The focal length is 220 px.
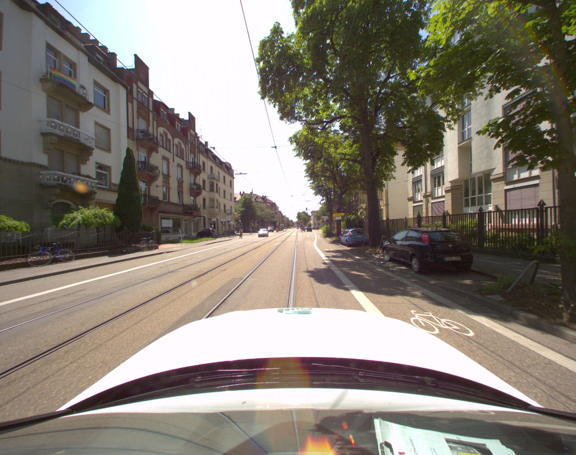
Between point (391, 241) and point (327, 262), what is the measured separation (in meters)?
2.86

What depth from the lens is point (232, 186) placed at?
58.0 meters

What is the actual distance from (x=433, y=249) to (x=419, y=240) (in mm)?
521

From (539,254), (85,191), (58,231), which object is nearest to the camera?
(539,254)

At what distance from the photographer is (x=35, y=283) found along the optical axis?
646 centimetres

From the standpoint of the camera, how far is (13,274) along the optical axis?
24.5 ft

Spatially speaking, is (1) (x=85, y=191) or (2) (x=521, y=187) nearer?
(2) (x=521, y=187)

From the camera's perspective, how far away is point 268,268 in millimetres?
7836

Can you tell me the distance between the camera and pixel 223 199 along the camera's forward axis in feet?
165

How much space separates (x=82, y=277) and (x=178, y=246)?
1321cm

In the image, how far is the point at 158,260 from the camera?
36.2ft

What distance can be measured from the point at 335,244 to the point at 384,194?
20.6 m

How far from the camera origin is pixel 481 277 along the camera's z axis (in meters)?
6.30

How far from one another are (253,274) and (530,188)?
18.0 metres

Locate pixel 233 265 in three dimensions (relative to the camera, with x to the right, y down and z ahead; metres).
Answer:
(-2.35, 1.56, 8.65)

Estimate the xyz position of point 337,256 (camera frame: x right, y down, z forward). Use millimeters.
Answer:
(2339, 1551, 11093)

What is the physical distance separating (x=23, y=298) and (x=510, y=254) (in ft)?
51.3

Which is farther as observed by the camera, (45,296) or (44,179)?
(44,179)

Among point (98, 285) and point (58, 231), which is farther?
point (58, 231)

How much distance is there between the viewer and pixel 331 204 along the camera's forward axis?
1267 inches

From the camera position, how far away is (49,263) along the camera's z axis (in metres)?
9.49

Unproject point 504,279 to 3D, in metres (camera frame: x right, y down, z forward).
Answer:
(4.98, 1.23, 5.05)

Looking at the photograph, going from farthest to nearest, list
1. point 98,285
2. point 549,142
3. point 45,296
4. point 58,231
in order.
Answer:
point 58,231
point 98,285
point 45,296
point 549,142
